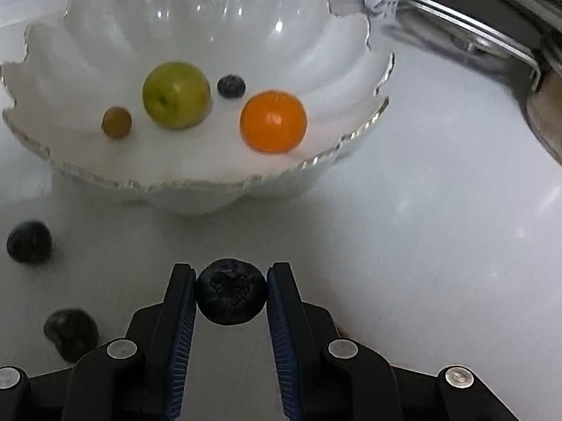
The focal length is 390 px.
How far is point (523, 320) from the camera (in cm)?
18.7
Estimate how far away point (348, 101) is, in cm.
27.2
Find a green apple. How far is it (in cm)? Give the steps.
Location: (177, 92)
Endpoints: (142, 95), (211, 95)
Apparent size = 211 - 142 = 69 px
True size: about 4.8 cm
Depth = focal length * true size / apparent size = 390 * 4.8 / 69 = 27.1 cm
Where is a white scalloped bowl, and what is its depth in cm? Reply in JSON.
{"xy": [85, 63], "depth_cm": 32.2}
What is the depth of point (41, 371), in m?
0.172
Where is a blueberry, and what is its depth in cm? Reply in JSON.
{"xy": [230, 287], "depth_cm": 11.2}
